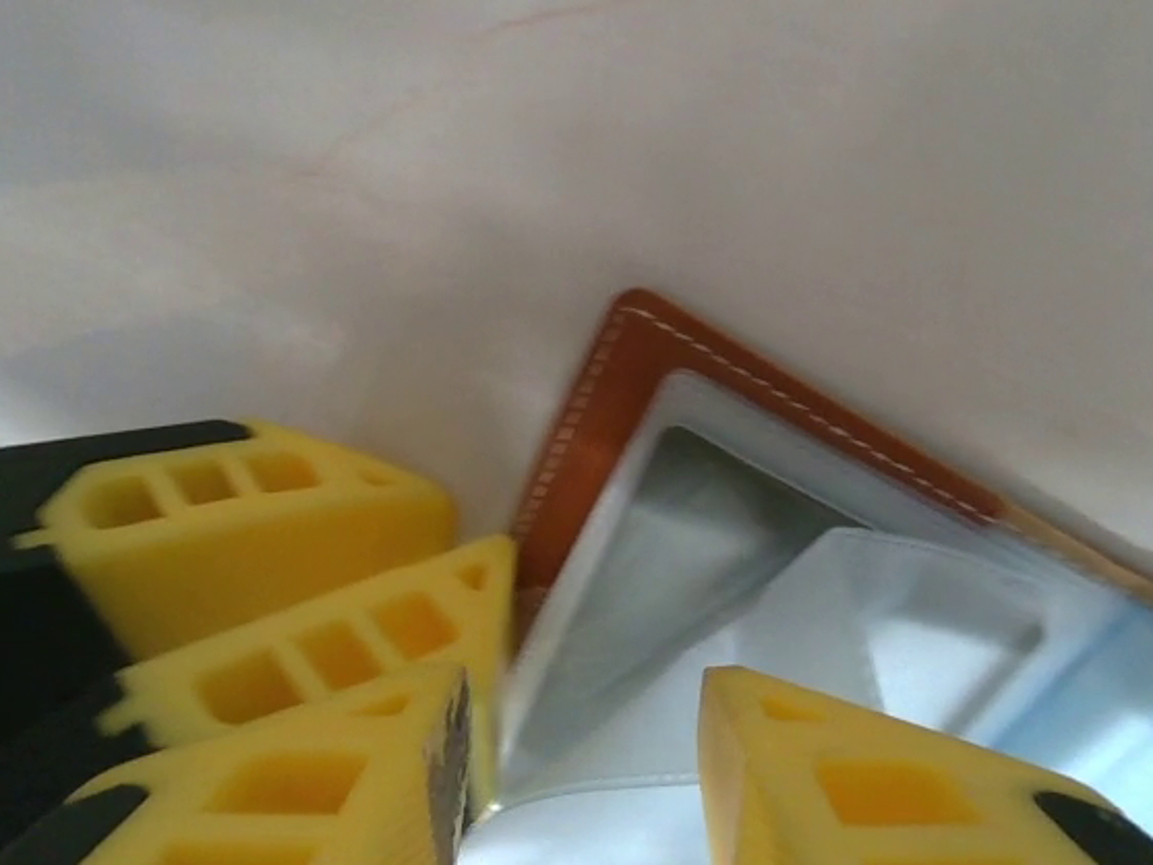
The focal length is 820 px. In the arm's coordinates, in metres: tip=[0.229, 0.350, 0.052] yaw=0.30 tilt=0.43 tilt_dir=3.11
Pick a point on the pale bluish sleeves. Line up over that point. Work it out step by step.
Pale bluish sleeves: pixel (889, 628)
Spot straight below the gripper: (669, 570)
Gap right in the image ≈ 0.031 m
Gap up in the image ≈ -0.001 m
Image right, in the arm's axes = (cos(yaw), sin(yaw)) = (cos(0.30), sin(0.30)) = (0.955, 0.296)
Image up, in the arm's axes = (-sin(yaw), cos(yaw)) = (-0.296, 0.955)
Move = gap right × image right + gap up × image up = 0.031 × (0.955, 0.296) + (-0.001) × (-0.296, 0.955) = (0.030, 0.008) m
Target = tip + move = (0.229, 0.350) + (0.030, 0.008) = (0.259, 0.358) m
Distance to move = √(0.030² + 0.008²) = 0.031 m
Lined up before moving (within 0.02 m)? 0.031 ≥ 0.02, so no
